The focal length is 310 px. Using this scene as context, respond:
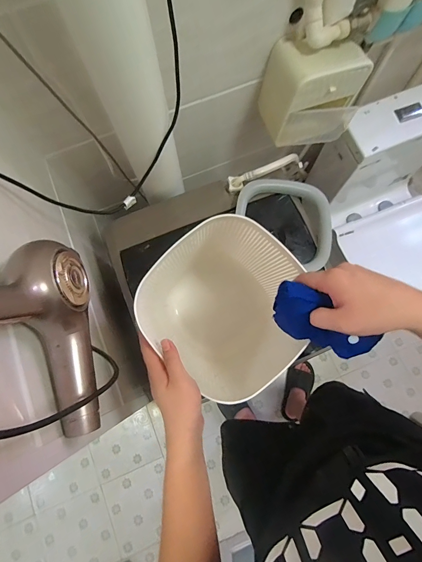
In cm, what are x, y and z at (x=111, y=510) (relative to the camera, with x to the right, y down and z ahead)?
(-41.7, 96.2, 129.7)

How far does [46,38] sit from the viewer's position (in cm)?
51.4

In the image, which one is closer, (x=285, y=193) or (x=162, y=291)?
(x=162, y=291)

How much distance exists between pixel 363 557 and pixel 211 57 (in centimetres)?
86.7

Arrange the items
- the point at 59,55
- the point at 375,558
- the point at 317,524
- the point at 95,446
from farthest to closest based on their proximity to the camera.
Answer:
the point at 95,446 > the point at 59,55 > the point at 317,524 > the point at 375,558

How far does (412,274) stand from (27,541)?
6.248ft

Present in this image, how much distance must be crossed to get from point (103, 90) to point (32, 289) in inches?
14.44

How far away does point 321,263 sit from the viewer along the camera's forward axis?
0.710 meters

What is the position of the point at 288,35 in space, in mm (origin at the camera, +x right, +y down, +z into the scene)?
(173, -548, 692)

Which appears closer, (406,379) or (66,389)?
(66,389)

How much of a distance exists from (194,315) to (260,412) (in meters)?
0.922

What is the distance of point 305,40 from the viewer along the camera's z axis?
2.236ft

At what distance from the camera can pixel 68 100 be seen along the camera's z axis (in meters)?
0.614

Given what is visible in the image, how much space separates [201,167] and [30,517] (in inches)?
62.62

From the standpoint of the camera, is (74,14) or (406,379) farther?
(406,379)

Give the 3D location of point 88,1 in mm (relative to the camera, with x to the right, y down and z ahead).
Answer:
(-150, -344, 381)

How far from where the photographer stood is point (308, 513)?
31.3 centimetres

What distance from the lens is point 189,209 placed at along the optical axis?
0.775 metres

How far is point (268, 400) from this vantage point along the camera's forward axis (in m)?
1.411

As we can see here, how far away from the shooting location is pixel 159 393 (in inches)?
15.62

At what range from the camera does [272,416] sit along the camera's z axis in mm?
1405

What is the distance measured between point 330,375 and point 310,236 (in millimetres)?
961

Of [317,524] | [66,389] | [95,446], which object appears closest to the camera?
[317,524]
